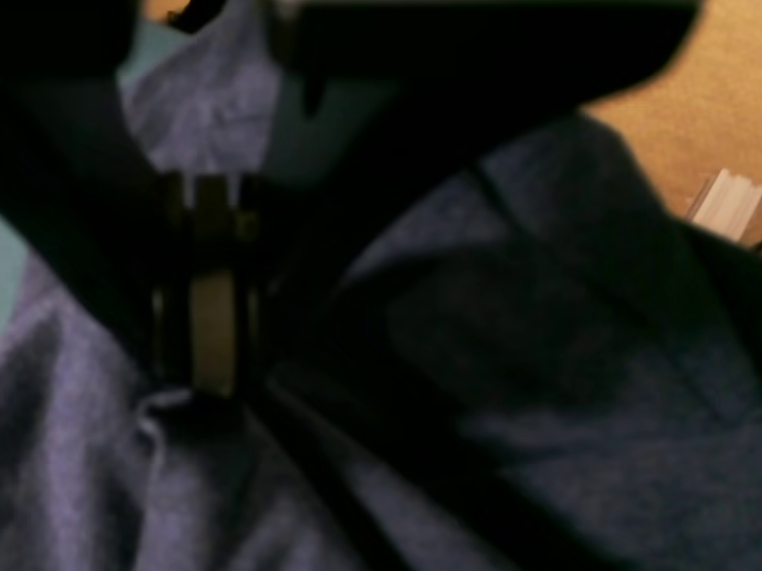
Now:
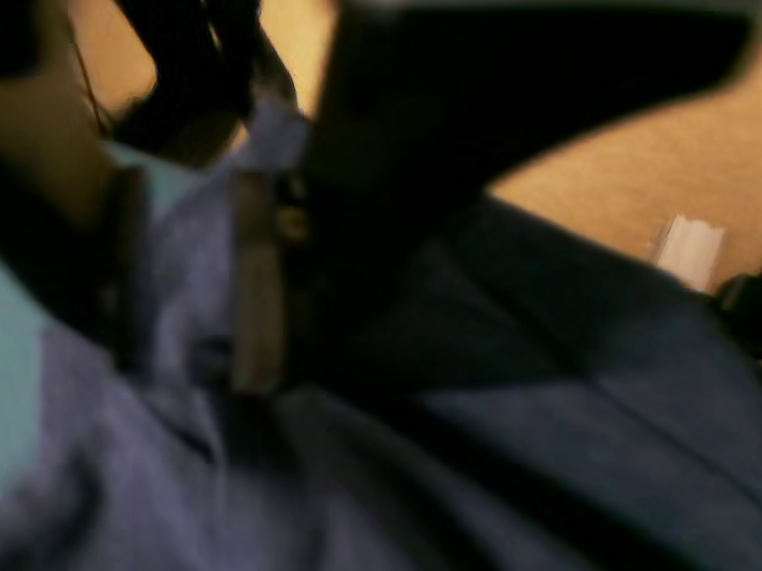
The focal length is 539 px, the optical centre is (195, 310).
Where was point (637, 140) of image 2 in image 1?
[691, 89]
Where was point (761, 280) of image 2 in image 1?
out of view
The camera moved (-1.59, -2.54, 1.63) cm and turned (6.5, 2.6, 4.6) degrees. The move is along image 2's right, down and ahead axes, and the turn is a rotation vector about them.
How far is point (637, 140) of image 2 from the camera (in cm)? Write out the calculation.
Match in image 1: (691, 89)
Lens distortion: too large to triangulate
Depth ≈ 87.4 cm
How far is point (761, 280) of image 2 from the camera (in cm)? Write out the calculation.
Match in image 1: out of view, so can't triangulate
Depth ≈ 72.7 cm
